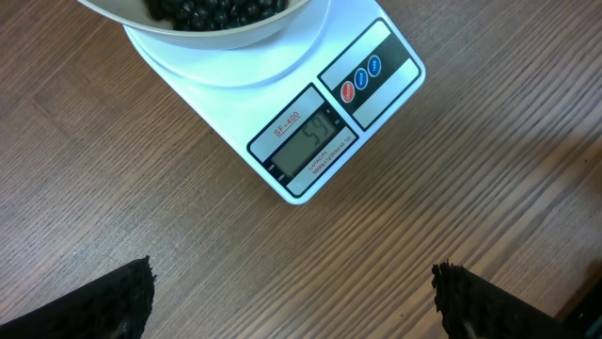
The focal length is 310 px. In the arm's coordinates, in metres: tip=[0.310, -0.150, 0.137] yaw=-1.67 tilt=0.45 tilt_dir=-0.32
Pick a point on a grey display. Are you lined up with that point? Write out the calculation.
Grey display: at (308, 140)
Going straight down, the gripper lands at: (280, 208)
Gap right in the picture ≈ 0.019 m
Gap up in the picture ≈ 0.052 m
Picture right, in the arm's axes = (cos(yaw), sin(yaw)) = (cos(-1.67), sin(-1.67)) = (-0.099, -0.995)
Picture up, in the arm's axes = (-sin(yaw), cos(yaw)) = (0.995, -0.099)
Move = gap right × picture right + gap up × picture up = 0.019 × (-0.099, -0.995) + 0.052 × (0.995, -0.099) = (0.050, -0.024) m
New position = tip + move = (0.310, -0.150) + (0.050, -0.024) = (0.360, -0.174) m
Length of the move = √(0.050² + (-0.024)²) = 0.055 m
Lined up (within 0.02 m)? 0.055 ≥ 0.02, so no
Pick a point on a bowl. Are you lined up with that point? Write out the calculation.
Bowl: at (268, 26)
Going straight down, the gripper lands at: (280, 208)
Gap right in the picture ≈ -0.011 m
Gap up in the picture ≈ 0.099 m
Picture right, in the arm's axes = (cos(yaw), sin(yaw)) = (cos(-1.67), sin(-1.67)) = (-0.099, -0.995)
Picture up, in the arm's axes = (-sin(yaw), cos(yaw)) = (0.995, -0.099)
Move = gap right × picture right + gap up × picture up = -0.011 × (-0.099, -0.995) + 0.099 × (0.995, -0.099) = (0.100, 0.001) m
New position = tip + move = (0.310, -0.150) + (0.100, 0.001) = (0.410, -0.149) m
Length of the move = √(0.100² + 0.001²) = 0.100 m
Lined up (within 0.02 m)? 0.100 ≥ 0.02, so no
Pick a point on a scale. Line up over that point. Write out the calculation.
Scale: at (295, 94)
Going straight down, the gripper lands at: (280, 208)
Gap right in the picture ≈ 0.009 m
Gap up in the picture ≈ 0.085 m
Picture right, in the arm's axes = (cos(yaw), sin(yaw)) = (cos(-1.67), sin(-1.67)) = (-0.099, -0.995)
Picture up, in the arm's axes = (-sin(yaw), cos(yaw)) = (0.995, -0.099)
Move = gap right × picture right + gap up × picture up = 0.009 × (-0.099, -0.995) + 0.085 × (0.995, -0.099) = (0.084, -0.017) m
New position = tip + move = (0.310, -0.150) + (0.084, -0.017) = (0.394, -0.167) m
Length of the move = √(0.084² + (-0.017)²) = 0.086 m
Already lined up (within 0.02 m)? 0.086 ≥ 0.02, so no
